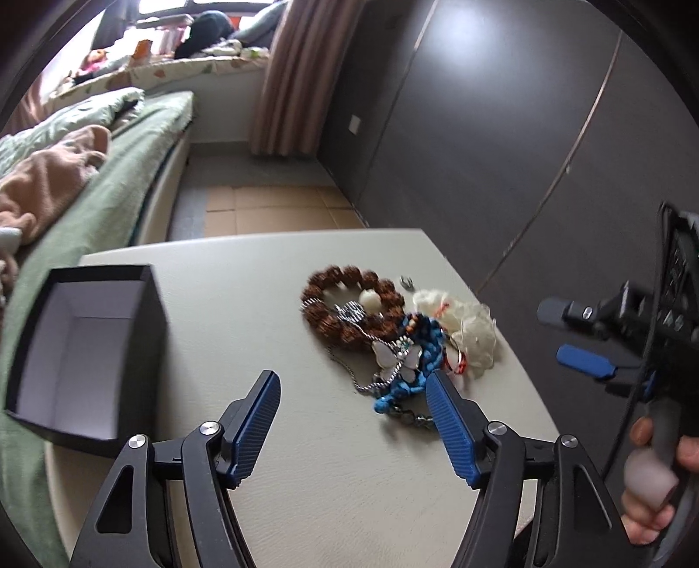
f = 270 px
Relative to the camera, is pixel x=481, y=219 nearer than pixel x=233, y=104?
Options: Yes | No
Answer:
Yes
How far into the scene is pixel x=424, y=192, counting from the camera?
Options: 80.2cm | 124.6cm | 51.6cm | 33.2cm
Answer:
80.2cm
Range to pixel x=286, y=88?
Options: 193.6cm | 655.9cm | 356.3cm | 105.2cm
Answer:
105.2cm
